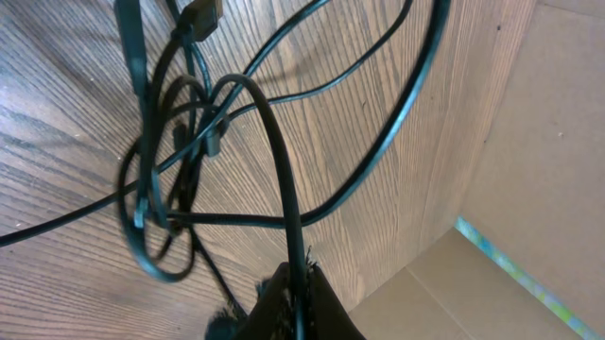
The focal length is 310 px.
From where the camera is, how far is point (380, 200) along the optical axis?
54.7cm

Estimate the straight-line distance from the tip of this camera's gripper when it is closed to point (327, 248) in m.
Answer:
0.467

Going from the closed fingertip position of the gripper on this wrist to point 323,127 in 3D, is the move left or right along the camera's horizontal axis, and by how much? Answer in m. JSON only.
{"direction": "right", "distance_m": 0.023}

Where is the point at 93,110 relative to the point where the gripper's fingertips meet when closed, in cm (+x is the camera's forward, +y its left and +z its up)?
(10.6, 13.8, 7.3)

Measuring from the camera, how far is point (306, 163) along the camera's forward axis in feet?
1.188

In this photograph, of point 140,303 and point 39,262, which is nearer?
point 39,262

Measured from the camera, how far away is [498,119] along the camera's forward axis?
602 millimetres

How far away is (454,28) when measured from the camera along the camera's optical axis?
357 mm

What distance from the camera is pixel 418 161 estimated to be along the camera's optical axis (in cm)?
53.3

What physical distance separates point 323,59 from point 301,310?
24.7cm

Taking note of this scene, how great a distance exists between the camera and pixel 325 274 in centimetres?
62.3

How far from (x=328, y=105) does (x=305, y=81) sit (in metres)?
0.046

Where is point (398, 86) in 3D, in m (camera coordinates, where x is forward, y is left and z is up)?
(0.368, -0.114, 0.101)

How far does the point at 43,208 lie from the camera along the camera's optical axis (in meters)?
0.223

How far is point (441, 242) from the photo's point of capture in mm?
976

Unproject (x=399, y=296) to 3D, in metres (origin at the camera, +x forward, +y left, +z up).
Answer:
(0.921, -0.289, -0.379)

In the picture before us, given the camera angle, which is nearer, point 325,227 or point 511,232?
point 325,227

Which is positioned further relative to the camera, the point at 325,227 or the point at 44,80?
the point at 325,227

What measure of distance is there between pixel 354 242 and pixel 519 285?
60.1 cm

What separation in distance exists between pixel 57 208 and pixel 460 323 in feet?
3.152

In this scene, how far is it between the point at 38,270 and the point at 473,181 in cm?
85.2

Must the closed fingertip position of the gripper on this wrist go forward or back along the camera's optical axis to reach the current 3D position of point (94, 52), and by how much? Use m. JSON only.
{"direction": "forward", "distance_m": 0.087}

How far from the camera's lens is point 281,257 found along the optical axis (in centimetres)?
47.4

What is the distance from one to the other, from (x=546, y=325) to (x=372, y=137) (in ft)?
2.641

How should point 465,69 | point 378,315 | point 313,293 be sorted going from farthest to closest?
point 378,315 > point 465,69 > point 313,293

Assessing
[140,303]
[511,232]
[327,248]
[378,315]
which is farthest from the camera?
[378,315]

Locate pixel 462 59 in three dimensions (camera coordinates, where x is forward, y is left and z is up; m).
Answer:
(0.410, -0.214, 0.149)
